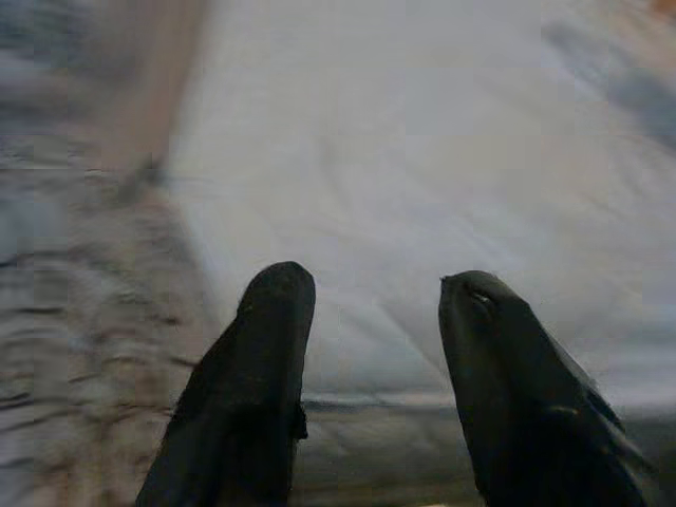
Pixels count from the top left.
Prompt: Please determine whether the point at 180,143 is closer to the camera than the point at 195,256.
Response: no

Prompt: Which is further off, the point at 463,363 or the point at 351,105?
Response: point at 351,105

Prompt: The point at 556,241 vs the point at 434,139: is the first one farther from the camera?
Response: no

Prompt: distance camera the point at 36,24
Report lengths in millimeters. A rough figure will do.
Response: 298

